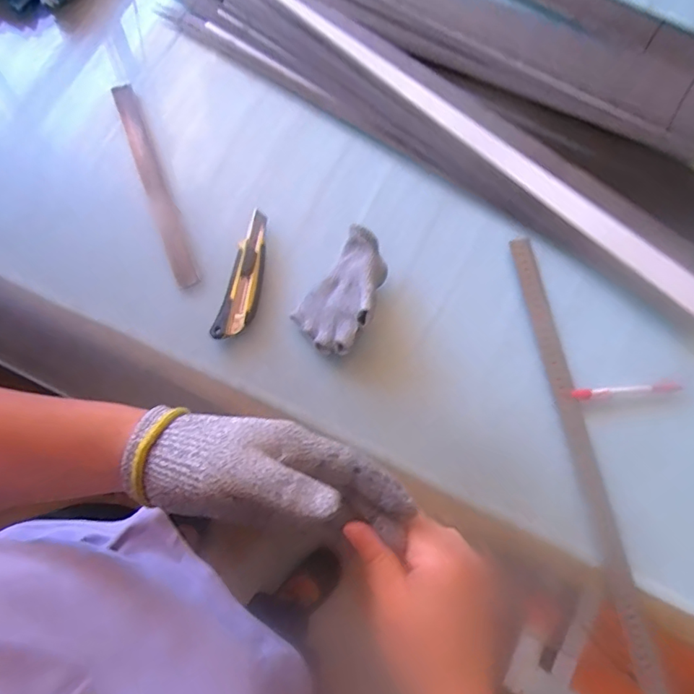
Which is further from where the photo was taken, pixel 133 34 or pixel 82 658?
pixel 133 34

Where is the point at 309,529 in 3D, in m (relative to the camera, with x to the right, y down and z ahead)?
(-0.095, 0.454, 1.295)

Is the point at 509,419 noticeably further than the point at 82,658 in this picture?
Yes

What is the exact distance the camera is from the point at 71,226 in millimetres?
708

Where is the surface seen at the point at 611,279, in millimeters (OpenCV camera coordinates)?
(329, -83, 685)

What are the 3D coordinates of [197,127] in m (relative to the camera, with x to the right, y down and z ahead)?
(-0.195, -0.285, 0.683)

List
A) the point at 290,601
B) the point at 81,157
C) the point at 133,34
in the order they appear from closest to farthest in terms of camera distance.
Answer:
the point at 81,157 < the point at 133,34 < the point at 290,601

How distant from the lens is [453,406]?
641mm

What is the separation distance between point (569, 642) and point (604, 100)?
3.367 ft

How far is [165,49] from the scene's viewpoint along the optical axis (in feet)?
2.458

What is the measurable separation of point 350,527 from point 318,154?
530 millimetres

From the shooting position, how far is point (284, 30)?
75.0cm

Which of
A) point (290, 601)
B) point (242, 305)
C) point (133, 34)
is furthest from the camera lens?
point (290, 601)

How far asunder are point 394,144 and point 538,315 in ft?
0.972

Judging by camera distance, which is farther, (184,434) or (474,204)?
(474,204)

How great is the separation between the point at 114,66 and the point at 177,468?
0.750 m

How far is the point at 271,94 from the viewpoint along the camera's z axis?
0.721m

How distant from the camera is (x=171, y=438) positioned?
0.293 m

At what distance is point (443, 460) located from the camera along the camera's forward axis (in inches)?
24.84

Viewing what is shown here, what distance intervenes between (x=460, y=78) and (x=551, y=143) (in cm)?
16.2

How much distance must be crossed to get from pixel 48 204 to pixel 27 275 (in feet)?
0.332

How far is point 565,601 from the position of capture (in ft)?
3.765

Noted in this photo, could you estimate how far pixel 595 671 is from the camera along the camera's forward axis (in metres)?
1.059
